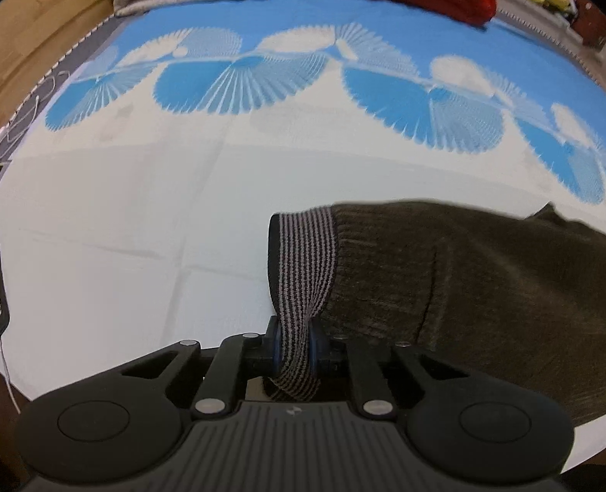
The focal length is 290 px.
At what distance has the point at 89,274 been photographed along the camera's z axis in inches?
9.49

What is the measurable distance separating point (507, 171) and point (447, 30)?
483 millimetres

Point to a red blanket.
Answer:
(457, 7)

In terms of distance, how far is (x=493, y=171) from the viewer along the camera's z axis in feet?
1.001

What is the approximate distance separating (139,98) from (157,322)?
355mm

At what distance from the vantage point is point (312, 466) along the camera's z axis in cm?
4.2

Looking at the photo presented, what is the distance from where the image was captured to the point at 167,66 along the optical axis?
0.392 metres

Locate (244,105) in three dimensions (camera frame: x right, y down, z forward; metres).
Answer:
(-0.074, -0.181, 0.334)

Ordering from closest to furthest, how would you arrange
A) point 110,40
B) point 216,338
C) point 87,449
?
point 87,449
point 216,338
point 110,40

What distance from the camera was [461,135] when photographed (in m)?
0.329

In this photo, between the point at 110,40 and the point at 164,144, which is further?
the point at 110,40

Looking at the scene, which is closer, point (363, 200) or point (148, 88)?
point (363, 200)

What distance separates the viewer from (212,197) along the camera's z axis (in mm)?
276

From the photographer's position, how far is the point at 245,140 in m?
0.308

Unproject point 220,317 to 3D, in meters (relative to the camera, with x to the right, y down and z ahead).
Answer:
(-0.069, 0.059, 0.228)

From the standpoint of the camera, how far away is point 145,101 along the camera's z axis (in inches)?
13.79

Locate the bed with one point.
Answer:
(149,227)

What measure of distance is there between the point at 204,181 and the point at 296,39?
1.122ft

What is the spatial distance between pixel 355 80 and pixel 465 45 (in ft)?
1.294
